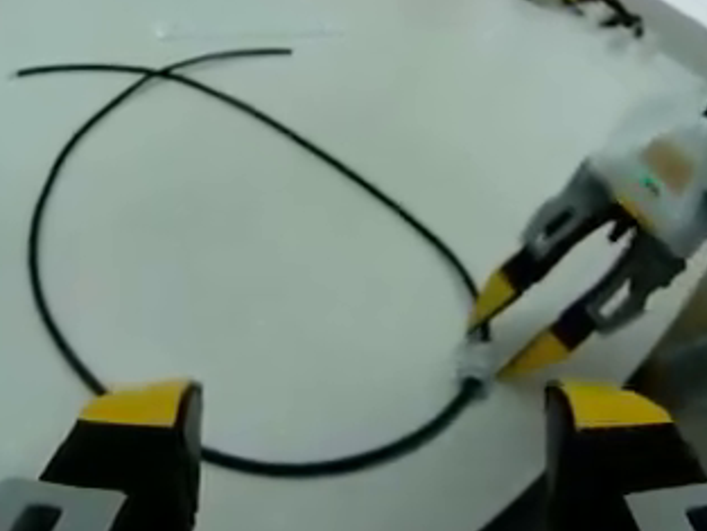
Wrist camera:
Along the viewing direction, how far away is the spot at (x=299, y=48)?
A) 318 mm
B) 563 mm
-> B
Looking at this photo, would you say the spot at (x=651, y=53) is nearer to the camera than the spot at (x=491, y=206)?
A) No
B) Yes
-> A
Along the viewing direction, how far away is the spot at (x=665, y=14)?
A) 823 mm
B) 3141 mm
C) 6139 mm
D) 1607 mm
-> D
